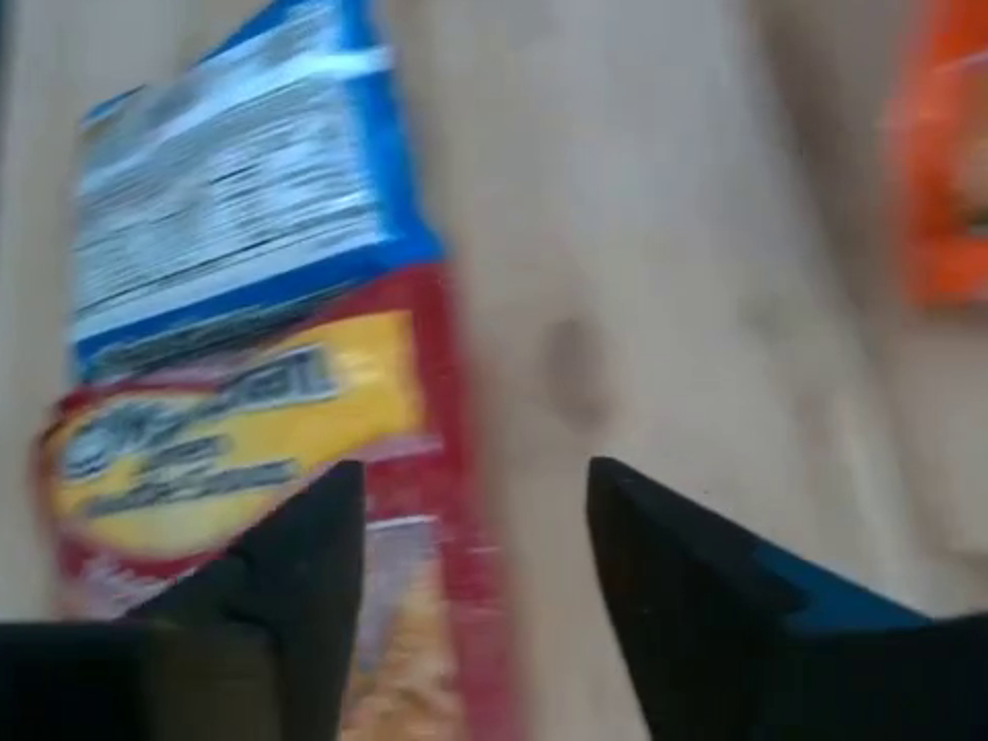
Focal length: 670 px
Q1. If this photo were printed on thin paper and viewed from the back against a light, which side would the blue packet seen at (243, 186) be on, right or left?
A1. Right.

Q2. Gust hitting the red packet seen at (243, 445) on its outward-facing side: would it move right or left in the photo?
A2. Right.

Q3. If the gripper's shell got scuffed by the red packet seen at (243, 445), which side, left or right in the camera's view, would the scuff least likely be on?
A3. Right.

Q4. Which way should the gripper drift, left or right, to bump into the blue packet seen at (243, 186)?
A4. Left.

